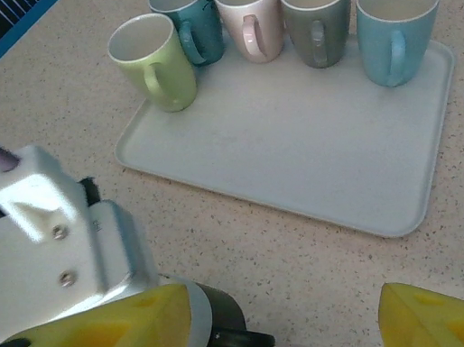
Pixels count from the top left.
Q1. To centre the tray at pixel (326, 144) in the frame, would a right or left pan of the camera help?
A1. right

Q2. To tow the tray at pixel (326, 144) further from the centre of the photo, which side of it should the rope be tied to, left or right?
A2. right

